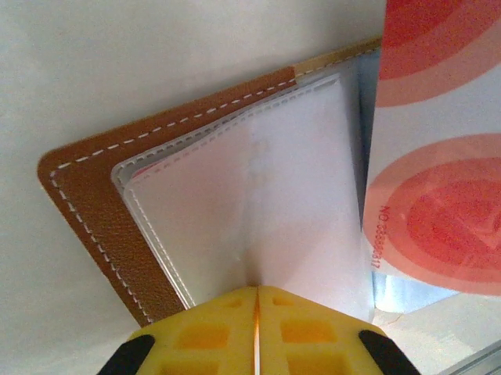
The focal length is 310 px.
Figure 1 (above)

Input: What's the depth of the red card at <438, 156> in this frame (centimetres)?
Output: 6.7
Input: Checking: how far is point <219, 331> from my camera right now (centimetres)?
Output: 7.0
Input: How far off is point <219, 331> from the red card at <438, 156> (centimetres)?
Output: 6.3
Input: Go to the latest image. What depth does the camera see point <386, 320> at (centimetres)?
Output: 13.8
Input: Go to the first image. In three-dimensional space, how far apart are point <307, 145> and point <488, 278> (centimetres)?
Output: 5.7
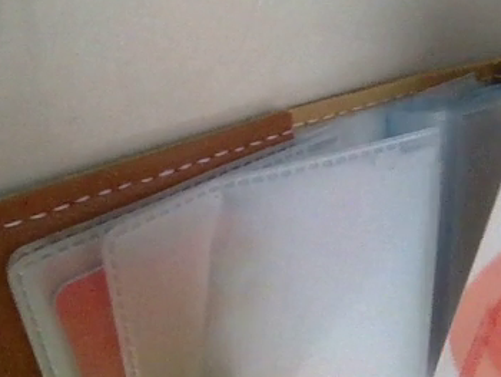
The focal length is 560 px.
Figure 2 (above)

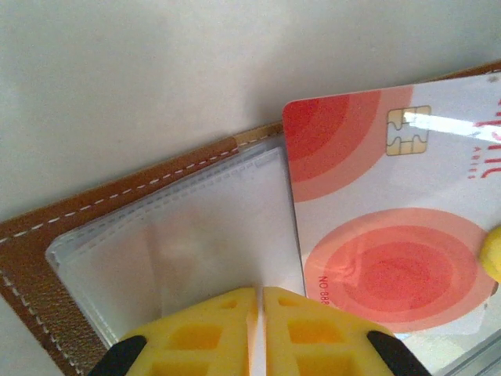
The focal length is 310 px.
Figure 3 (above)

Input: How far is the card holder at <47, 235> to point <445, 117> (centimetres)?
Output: 9.1
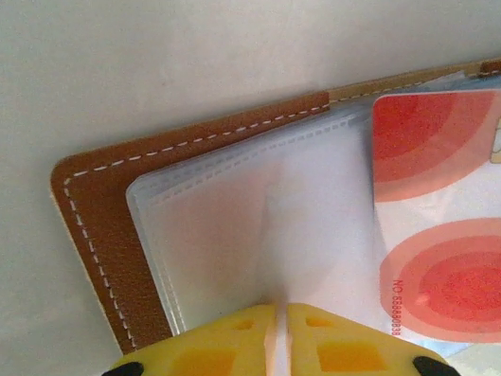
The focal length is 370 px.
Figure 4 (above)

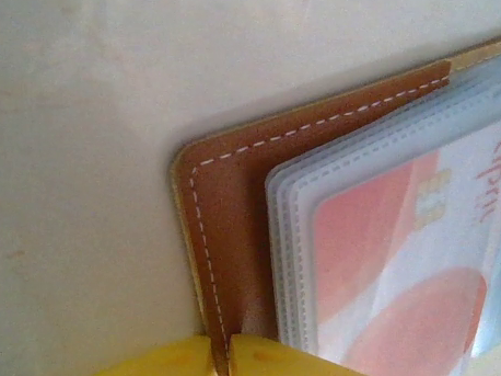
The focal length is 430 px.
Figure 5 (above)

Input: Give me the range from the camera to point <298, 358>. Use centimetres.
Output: 7.6
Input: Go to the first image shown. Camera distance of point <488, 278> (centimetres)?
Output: 7.8
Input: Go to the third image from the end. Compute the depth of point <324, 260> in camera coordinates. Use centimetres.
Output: 9.2
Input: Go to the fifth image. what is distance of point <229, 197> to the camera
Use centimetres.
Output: 7.1
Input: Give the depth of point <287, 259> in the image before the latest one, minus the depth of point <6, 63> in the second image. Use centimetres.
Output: 2.0
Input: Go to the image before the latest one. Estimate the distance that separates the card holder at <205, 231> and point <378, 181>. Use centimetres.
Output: 4.0
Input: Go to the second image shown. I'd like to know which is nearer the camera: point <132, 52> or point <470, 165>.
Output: point <132, 52>
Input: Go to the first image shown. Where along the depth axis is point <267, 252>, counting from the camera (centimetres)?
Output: 8.7
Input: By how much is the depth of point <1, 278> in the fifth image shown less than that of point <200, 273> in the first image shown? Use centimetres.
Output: 2.3
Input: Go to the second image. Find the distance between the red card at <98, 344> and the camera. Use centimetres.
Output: 7.7
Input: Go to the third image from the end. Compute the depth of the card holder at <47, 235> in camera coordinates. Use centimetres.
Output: 6.5
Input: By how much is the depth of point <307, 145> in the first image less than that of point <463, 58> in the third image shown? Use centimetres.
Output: 2.7
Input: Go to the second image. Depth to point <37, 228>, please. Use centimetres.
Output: 7.0
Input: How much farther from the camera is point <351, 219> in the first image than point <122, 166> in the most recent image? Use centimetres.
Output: 3.3
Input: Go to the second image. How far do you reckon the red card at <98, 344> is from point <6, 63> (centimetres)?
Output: 3.9
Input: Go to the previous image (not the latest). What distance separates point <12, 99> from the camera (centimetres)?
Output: 6.3
